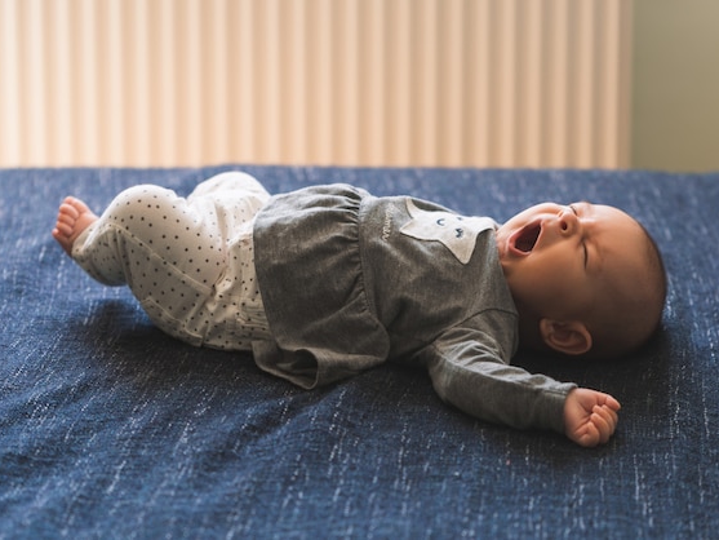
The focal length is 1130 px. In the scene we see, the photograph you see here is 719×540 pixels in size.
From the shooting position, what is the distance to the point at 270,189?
5.82 ft

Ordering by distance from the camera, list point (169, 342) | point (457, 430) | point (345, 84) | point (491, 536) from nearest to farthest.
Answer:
point (491, 536), point (457, 430), point (169, 342), point (345, 84)

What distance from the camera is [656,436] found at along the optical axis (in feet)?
3.65

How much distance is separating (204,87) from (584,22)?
84 cm

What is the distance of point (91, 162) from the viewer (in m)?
2.53

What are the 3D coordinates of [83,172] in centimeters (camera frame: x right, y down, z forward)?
(-45, -16, 184)

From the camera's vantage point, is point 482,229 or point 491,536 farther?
point 482,229

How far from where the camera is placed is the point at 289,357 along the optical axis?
1.26 m

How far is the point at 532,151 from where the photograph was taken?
98.8 inches

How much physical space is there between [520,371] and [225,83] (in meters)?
1.49

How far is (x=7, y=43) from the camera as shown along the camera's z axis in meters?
2.45

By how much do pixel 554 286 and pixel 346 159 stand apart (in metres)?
1.31

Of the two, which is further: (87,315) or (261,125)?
(261,125)

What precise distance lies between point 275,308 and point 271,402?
158mm

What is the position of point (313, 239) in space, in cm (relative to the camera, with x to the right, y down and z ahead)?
(-5, -3, 130)

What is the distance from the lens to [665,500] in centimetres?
100

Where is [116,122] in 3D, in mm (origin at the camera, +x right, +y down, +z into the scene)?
(-538, -327, 2503)

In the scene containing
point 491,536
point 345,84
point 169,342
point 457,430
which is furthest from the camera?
point 345,84

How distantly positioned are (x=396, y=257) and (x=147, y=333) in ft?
1.03

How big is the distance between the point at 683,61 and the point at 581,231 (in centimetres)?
139

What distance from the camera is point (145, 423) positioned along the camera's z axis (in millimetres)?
1109

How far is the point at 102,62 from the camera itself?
2.46 m

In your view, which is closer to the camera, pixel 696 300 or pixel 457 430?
pixel 457 430
